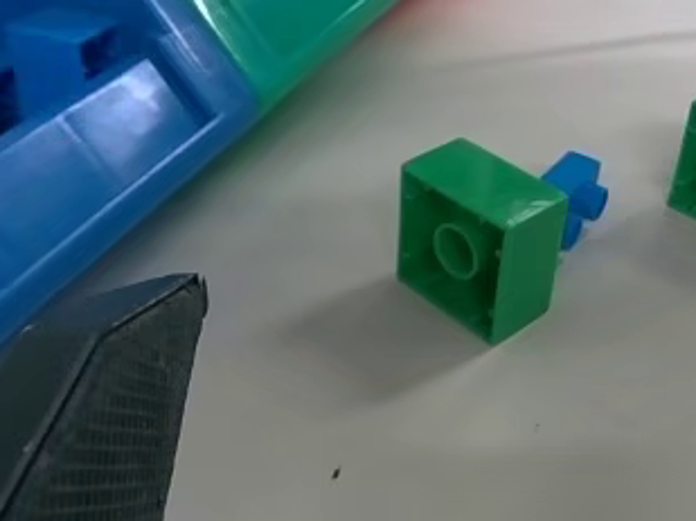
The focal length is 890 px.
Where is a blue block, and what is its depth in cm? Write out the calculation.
Location: (64, 48)
Edges: (16, 68), (120, 45)
Apparent size = sqrt((120 - 16)**2 + (68 - 45)**2) = 107 px
Physical size ~ 2.3 cm
Depth = focal length * physical size / apparent size = 890 * 2.3 / 107 = 19.1 cm
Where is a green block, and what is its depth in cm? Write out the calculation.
Location: (483, 224)
Edges: (401, 199), (553, 282)
Apparent size = sqrt((553 - 401)**2 + (282 - 199)**2) = 173 px
Physical size ~ 3.8 cm
Depth = focal length * physical size / apparent size = 890 * 3.8 / 173 = 19.5 cm
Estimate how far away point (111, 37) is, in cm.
19.4
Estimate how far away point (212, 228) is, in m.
0.219
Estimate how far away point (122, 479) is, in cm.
7.6
